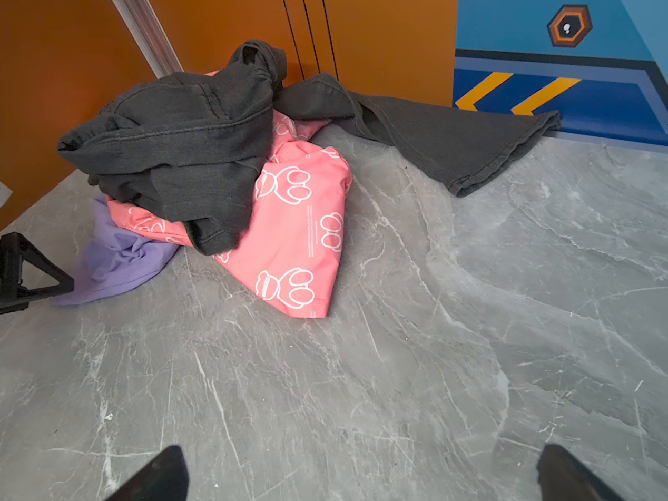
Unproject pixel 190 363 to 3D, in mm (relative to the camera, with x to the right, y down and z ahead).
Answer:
(-146, 109, 376)

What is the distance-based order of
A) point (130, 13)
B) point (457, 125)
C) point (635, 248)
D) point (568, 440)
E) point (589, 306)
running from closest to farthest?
point (568, 440) < point (589, 306) < point (635, 248) < point (457, 125) < point (130, 13)

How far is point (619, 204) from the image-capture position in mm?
372

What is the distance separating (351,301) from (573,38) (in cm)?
40.1

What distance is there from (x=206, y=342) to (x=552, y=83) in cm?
52.6

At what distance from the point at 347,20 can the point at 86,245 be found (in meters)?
0.49

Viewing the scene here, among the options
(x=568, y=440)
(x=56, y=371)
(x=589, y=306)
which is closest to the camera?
(x=568, y=440)

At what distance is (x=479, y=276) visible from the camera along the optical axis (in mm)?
359

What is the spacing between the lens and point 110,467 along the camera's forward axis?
0.33 m

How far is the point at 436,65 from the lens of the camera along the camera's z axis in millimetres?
522

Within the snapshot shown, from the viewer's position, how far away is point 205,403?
0.34m

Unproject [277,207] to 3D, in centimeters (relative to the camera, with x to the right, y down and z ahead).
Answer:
(-5.9, -4.3, 38.6)

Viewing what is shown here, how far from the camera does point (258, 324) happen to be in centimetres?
38.6

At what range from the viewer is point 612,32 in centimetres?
38.9

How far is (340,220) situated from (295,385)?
0.542ft

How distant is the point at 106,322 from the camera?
0.43 meters

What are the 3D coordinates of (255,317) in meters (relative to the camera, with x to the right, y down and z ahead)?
(-0.083, 0.068, 0.392)

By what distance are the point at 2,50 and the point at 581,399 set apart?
88.5 centimetres

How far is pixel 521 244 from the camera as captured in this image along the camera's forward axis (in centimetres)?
36.9

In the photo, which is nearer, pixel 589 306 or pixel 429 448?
pixel 429 448

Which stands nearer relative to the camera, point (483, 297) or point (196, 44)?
point (483, 297)

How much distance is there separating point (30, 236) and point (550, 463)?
2.311 feet
